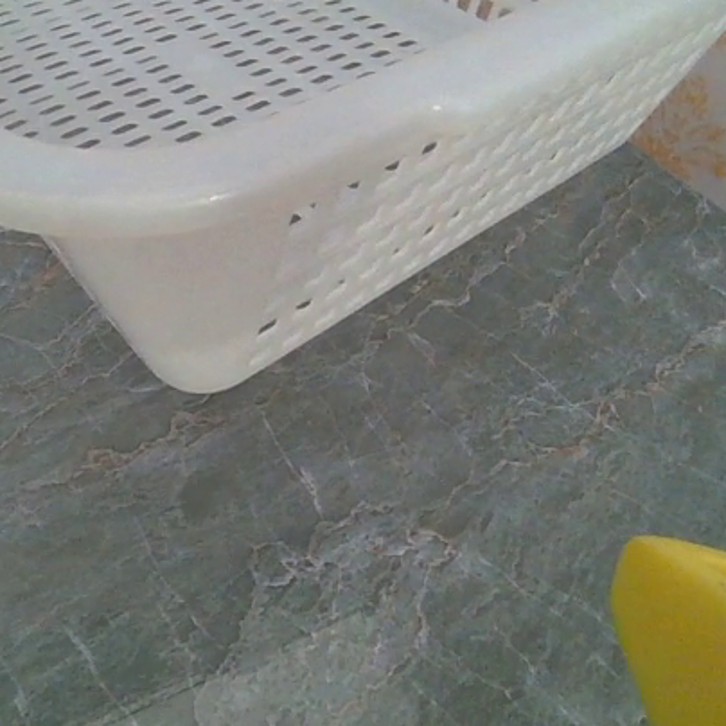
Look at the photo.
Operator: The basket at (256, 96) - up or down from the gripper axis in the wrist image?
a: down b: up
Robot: b
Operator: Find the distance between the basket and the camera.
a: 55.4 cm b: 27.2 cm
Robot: b
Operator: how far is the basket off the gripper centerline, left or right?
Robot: 0.2 cm to the left
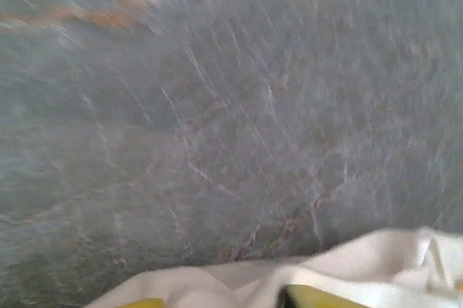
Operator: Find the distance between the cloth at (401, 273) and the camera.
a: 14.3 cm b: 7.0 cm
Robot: a
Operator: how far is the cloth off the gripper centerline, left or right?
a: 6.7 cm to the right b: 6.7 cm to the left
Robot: a
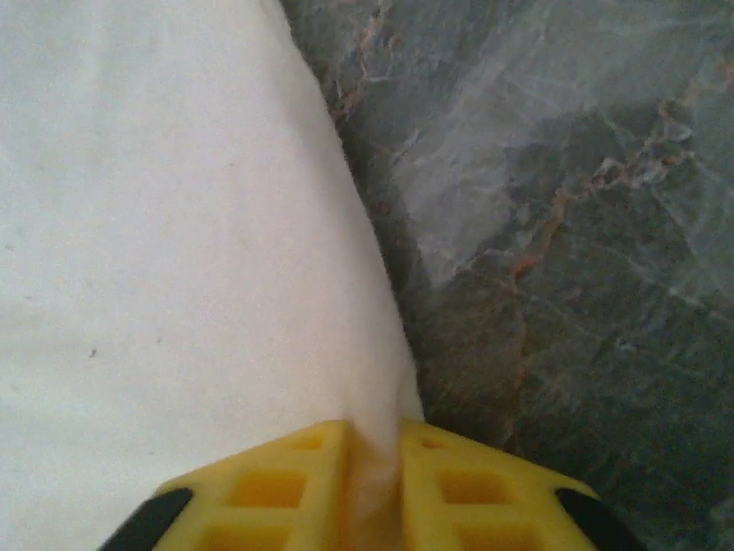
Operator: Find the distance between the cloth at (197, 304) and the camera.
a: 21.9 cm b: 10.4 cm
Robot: b
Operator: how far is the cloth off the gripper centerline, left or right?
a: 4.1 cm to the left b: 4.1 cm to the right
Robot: a
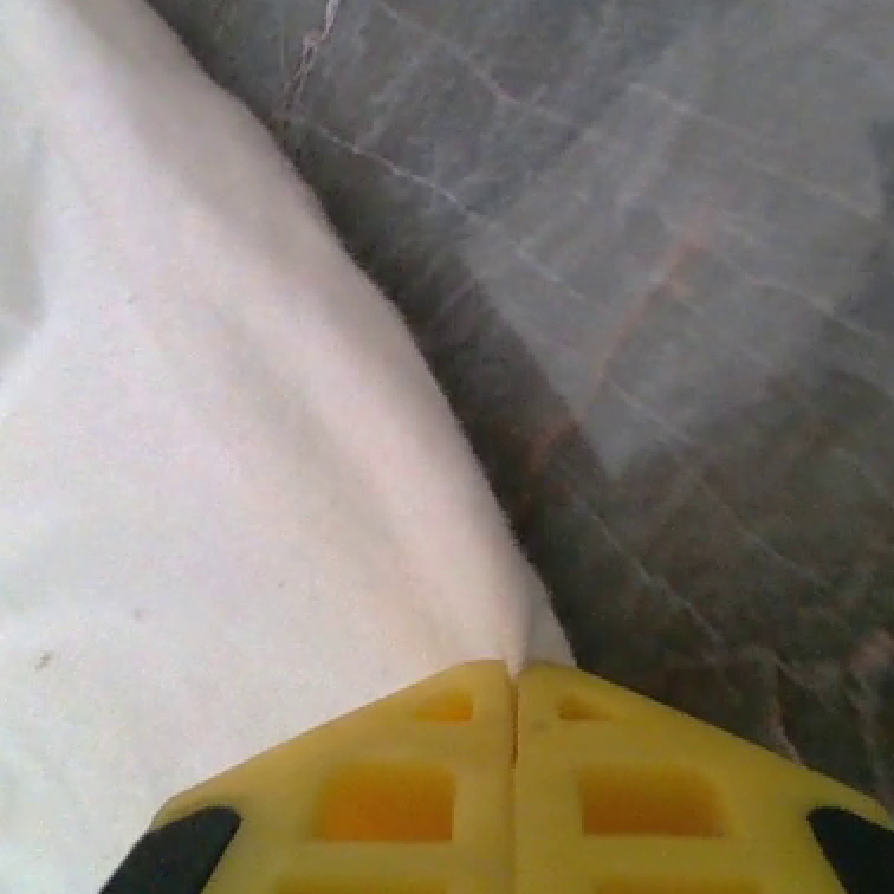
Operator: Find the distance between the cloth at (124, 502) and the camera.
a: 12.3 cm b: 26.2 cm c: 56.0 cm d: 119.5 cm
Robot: a
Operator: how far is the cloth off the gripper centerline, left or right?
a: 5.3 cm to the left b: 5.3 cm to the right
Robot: a
